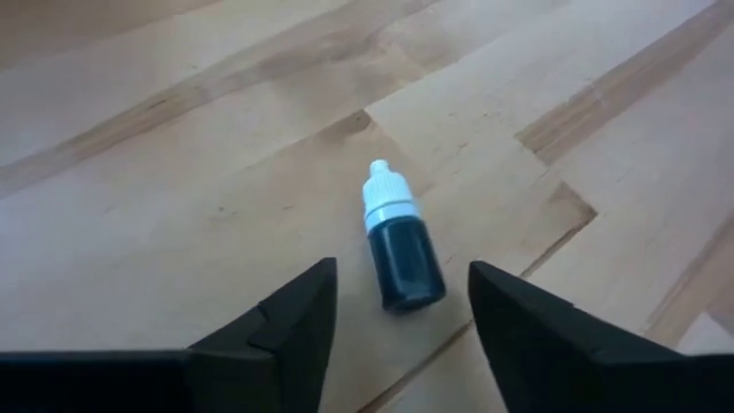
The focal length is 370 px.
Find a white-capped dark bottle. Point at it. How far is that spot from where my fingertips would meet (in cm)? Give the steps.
Where the fingertips would meet: at (404, 274), depth ≈ 11.0 cm
White-capped dark bottle: at (400, 243), depth ≈ 10.5 cm
Ahead = object depth - fingertip depth = 10.5 - 11.0 = -0.5 cm
Right of the fingertips ≈ -0.2 cm
Down from the fingertips ≈ -1.0 cm
Distance = √(ahead² + right² + down²) = √((-0.5)² + (-0.2)² + (-1.0)²) = 1.1 cm
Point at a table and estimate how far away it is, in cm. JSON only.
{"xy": [172, 172], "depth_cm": 12.6}
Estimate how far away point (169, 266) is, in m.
0.111
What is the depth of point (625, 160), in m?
0.150
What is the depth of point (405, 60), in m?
0.163
